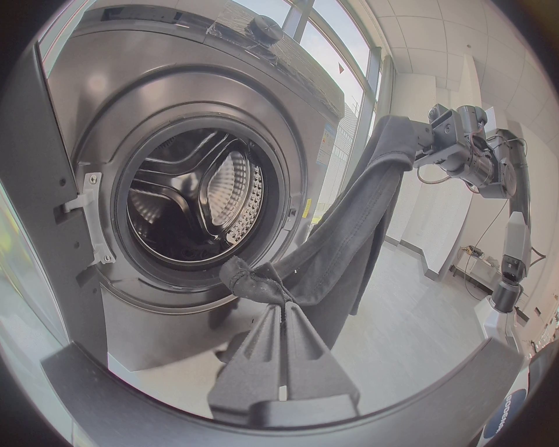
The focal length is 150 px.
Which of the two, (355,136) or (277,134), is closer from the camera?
(277,134)

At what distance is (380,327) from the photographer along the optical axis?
0.540 meters

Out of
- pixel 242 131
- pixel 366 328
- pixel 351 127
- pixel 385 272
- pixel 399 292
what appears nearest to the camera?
pixel 242 131

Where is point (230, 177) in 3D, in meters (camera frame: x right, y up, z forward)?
(-0.185, 0.173, 0.549)

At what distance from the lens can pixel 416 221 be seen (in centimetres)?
190.6

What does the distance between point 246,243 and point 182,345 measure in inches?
12.64

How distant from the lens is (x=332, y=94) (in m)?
0.285

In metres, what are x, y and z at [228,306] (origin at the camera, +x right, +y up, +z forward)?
(-0.131, -0.214, 0.347)

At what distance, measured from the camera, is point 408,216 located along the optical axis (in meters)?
1.847

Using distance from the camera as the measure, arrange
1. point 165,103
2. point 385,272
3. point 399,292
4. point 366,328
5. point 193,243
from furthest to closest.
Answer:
1. point 385,272
2. point 399,292
3. point 366,328
4. point 193,243
5. point 165,103

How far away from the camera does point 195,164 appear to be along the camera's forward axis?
1.325 ft

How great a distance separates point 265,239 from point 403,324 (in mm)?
886

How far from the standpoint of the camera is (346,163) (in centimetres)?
178.2

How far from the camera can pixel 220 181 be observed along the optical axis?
20.45 inches

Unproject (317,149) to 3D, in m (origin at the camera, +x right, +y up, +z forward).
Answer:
(0.092, 0.179, 0.338)

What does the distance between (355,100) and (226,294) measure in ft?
7.499

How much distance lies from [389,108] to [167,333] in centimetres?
308.2

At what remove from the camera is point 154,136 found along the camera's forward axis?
5.36 inches

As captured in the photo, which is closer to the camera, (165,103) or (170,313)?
(165,103)

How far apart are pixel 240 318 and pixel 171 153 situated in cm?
51.9

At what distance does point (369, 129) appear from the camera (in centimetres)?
171.9

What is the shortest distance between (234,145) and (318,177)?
32.0 cm

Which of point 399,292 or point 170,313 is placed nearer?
point 170,313
